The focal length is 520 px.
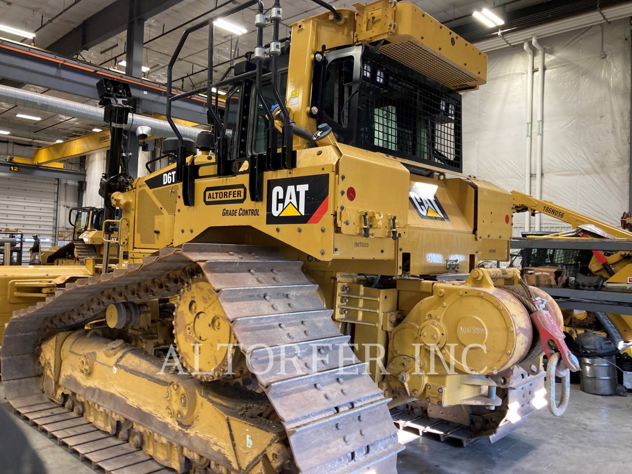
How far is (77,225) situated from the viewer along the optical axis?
1859cm

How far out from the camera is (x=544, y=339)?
330 centimetres

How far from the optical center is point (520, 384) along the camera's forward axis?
14.2 feet

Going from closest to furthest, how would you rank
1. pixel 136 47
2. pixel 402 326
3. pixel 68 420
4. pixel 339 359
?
1. pixel 339 359
2. pixel 402 326
3. pixel 68 420
4. pixel 136 47

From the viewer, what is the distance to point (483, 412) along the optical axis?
4.70 metres

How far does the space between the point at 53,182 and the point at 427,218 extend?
1172 inches

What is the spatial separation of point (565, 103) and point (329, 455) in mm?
11900

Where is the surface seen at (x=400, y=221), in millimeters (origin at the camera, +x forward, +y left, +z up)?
(3607, -591, 108)

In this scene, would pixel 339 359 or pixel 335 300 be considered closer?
pixel 339 359

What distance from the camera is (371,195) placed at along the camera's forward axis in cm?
336

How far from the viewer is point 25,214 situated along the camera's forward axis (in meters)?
28.1

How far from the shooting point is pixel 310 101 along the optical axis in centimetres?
372

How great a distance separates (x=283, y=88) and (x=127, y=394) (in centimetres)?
274

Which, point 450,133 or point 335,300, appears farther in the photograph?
point 450,133

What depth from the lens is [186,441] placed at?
3.53 meters

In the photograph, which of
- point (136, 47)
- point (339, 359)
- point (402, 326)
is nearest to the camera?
point (339, 359)

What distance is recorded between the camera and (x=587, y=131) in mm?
11789

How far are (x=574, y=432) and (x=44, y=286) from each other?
6.04 m

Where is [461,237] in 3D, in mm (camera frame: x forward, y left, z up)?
(4473, -1255, -6)

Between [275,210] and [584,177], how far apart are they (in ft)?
34.7

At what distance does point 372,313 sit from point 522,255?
6.33m

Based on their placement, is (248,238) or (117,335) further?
(117,335)

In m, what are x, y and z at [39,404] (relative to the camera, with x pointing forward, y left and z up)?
(5.14, 2.75, -1.66)
